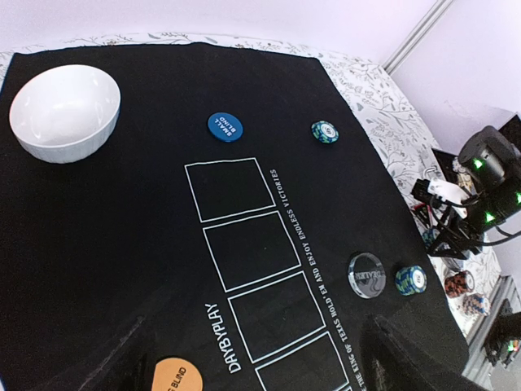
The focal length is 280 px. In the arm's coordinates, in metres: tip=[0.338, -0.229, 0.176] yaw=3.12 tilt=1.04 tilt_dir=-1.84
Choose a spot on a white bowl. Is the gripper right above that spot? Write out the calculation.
White bowl: at (63, 113)
Where the gripper would land: (187, 336)
Error right in the image ≈ -0.177 m
Error up in the image ≈ 0.201 m
Image right, in the arm's axes = (cos(yaw), sin(yaw)) = (cos(3.12), sin(3.12)) = (-1.000, 0.022)
Image up, in the arm's axes = (-sin(yaw), cos(yaw)) = (-0.022, -1.000)
Move = error right * image right + error up * image up = -0.177 * (-1.000, 0.022) + 0.201 * (-0.022, -1.000) = (0.173, -0.205) m
Target = tip + move = (0.338, -0.229) + (0.173, -0.205) = (0.511, -0.434) m
Length of the move = sqrt(0.173^2 + (-0.205)^2) = 0.268 m
Lined up (within 0.02 m)? 0.268 >= 0.02, so no
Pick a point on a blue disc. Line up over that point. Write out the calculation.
Blue disc: at (225, 126)
Where the gripper would land: (187, 336)
Error right in the image ≈ 0.020 m
Error up in the image ≈ 0.257 m
Image right, in the arm's axes = (cos(yaw), sin(yaw)) = (cos(3.12), sin(3.12)) = (-1.000, 0.022)
Image up, in the arm's axes = (-sin(yaw), cos(yaw)) = (-0.022, -1.000)
Move = error right * image right + error up * image up = 0.020 * (-1.000, 0.022) + 0.257 * (-0.022, -1.000) = (-0.026, -0.257) m
Target = tip + move = (0.338, -0.229) + (-0.026, -0.257) = (0.312, -0.486) m
Length of the move = sqrt((-0.026)^2 + (-0.257)^2) = 0.258 m
Lined up already (within 0.02 m)? 0.258 >= 0.02, so no
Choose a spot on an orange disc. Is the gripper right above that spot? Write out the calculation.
Orange disc: at (176, 374)
Where the gripper would land: (187, 336)
Error right in the image ≈ -0.008 m
Error up in the image ≈ -0.037 m
Image right, in the arm's axes = (cos(yaw), sin(yaw)) = (cos(3.12), sin(3.12)) = (-1.000, 0.022)
Image up, in the arm's axes = (-sin(yaw), cos(yaw)) = (-0.022, -1.000)
Move = error right * image right + error up * image up = -0.008 * (-1.000, 0.022) + (-0.037) * (-0.022, -1.000) = (0.009, 0.037) m
Target = tip + move = (0.338, -0.229) + (0.009, 0.037) = (0.347, -0.192) m
Length of the move = sqrt(0.009^2 + 0.037^2) = 0.038 m
Lined up (within 0.02 m)? 0.038 >= 0.02, so no
